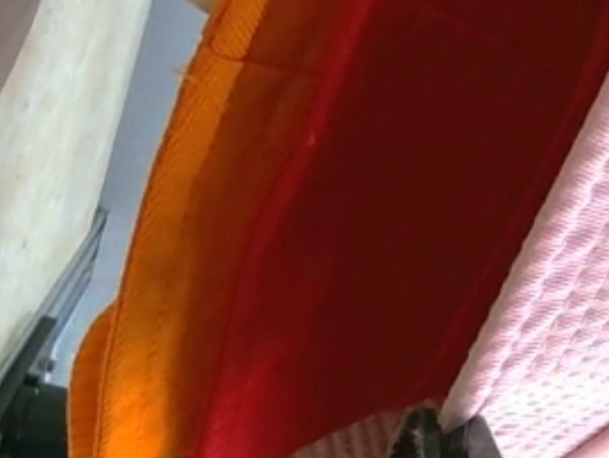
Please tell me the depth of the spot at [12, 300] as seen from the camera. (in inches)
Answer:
The spot at [12, 300] sits about 21.0 inches away.
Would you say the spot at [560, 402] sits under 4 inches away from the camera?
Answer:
No.
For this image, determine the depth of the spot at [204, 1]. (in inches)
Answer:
Around 8.7 inches.
